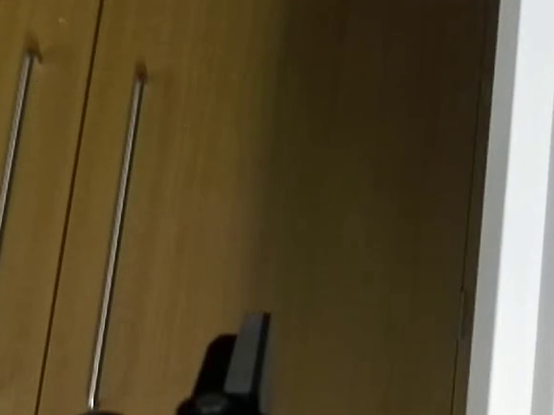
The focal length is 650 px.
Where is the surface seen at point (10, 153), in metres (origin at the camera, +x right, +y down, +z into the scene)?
(-0.510, -0.101, 1.306)

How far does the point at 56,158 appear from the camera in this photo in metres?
1.326

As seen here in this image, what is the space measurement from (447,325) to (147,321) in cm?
62.0

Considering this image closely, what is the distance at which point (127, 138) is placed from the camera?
1.356m

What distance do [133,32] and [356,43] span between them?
473mm

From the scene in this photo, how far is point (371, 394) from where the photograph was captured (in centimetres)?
131.0

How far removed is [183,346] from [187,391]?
8.8 centimetres

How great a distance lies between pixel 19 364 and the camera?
4.089ft

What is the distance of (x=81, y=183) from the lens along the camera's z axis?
1327 mm

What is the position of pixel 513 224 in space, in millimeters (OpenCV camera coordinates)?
(108, 8, 293)

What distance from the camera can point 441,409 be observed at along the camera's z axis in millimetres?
1318

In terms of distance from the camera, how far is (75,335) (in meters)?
1.271

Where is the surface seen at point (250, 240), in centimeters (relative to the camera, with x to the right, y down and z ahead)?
(-5.3, 6.9, 134.6)

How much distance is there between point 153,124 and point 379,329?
0.630 meters

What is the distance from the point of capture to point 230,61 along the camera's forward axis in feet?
4.639

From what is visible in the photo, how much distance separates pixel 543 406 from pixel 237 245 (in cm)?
107.1

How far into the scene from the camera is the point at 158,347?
1.285m

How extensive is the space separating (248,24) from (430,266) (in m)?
0.649
